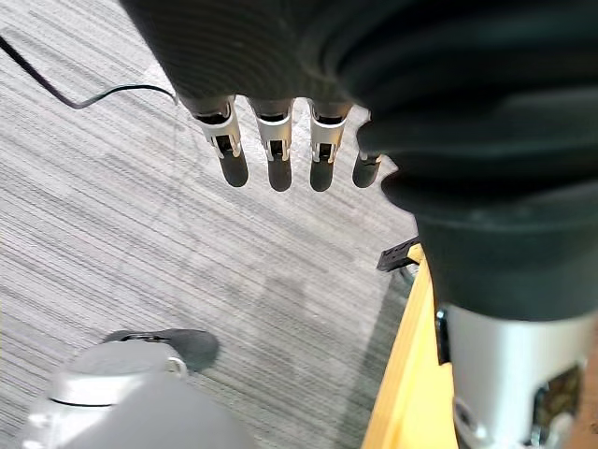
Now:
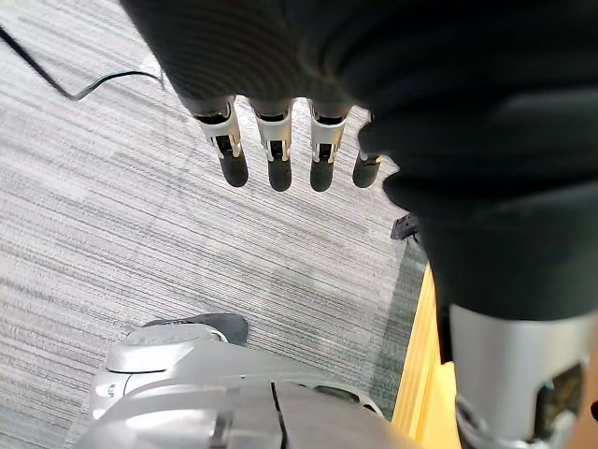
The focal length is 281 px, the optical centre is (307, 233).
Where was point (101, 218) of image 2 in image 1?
[81, 217]
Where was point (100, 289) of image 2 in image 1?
[69, 291]
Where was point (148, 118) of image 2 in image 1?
[144, 123]
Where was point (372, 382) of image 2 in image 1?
[343, 418]
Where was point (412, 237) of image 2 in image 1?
[398, 270]
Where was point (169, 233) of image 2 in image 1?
[150, 240]
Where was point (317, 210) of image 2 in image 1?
[305, 233]
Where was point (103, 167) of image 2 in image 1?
[91, 167]
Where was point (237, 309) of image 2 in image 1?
[211, 327]
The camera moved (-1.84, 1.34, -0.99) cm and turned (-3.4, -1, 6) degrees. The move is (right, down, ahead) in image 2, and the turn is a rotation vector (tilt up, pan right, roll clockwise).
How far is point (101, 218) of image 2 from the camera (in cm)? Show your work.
Same point in image 1: (81, 217)
Lens distortion: small
Without the rotation = (81, 217) rotated by (3.4, 1, -6) degrees = (87, 224)
Parallax in x = 87 - 101 = -14 px
Pixels from centre = 87 - 307 = -220 px
Depth = (focal length * move right - pixels from centre * move ahead) / parallax = (281 * (-1.84) - (-220) * (-0.99)) / (-14) = (-517.04 - 217.8) / (-14) = -734.84 / (-14) = 52.5 cm
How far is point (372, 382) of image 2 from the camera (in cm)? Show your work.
Same point in image 1: (343, 418)
Lens distortion: small
Without the rotation = (343, 418) rotated by (3.4, 1, -6) degrees = (364, 391)
Parallax in y = 391 - 382 = 9 px, too small to triangulate
Estimated depth ~ 57.5 cm
